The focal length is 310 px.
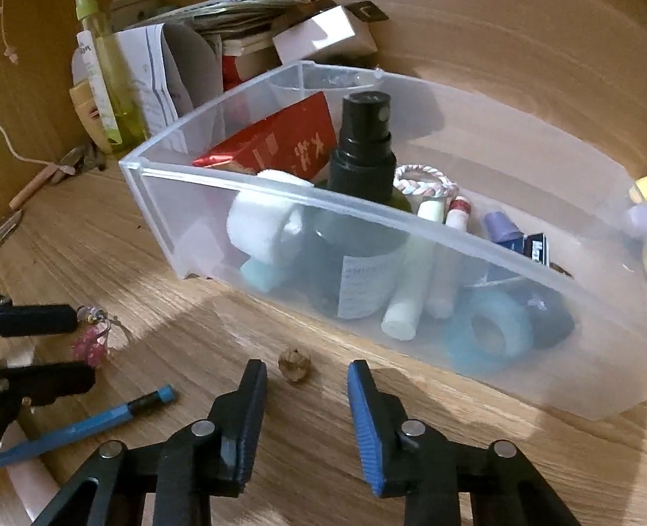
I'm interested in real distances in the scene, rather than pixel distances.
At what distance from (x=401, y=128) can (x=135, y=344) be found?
221 mm

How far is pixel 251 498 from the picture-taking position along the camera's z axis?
3.57 inches

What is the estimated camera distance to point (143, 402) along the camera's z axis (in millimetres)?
108

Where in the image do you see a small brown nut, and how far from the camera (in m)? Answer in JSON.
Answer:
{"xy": [293, 364], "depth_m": 0.126}

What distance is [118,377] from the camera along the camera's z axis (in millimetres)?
122

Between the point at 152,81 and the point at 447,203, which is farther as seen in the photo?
the point at 152,81

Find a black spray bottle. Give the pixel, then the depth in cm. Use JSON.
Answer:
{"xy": [362, 161], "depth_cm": 8.9}

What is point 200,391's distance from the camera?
120 mm

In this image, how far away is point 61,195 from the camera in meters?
0.24

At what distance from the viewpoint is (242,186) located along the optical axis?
0.09 m

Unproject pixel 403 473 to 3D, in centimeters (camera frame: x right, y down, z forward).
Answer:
(2.0, 4.9, 6.0)

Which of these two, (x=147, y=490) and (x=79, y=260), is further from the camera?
(x=79, y=260)

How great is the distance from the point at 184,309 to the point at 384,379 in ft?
0.35

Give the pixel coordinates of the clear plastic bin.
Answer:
(410, 222)

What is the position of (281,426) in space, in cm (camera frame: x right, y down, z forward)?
(-1.6, 6.6, 11.1)

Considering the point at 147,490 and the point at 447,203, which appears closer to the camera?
the point at 147,490

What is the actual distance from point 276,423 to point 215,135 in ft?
0.47

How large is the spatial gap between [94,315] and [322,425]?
145 mm

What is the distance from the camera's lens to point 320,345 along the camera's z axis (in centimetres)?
13.6

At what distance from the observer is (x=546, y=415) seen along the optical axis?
0.350ft
